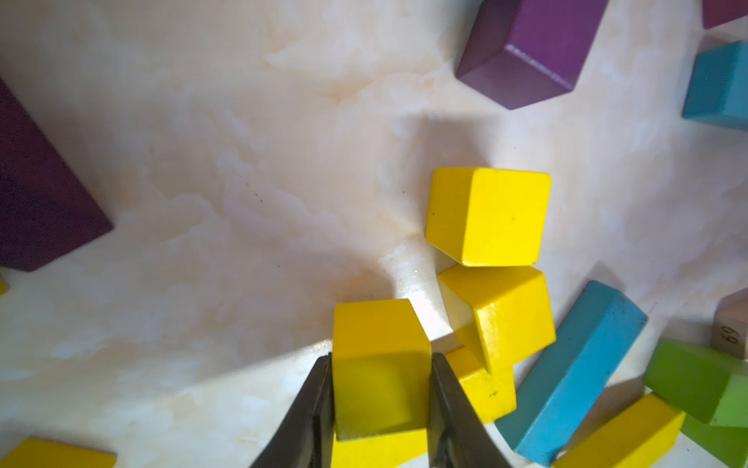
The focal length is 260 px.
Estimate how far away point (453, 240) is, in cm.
9.0
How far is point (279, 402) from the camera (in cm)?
11.1
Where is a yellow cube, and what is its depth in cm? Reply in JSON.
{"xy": [380, 342], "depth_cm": 8.5}
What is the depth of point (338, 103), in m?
0.096
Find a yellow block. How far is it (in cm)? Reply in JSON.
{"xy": [487, 205], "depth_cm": 8.4}
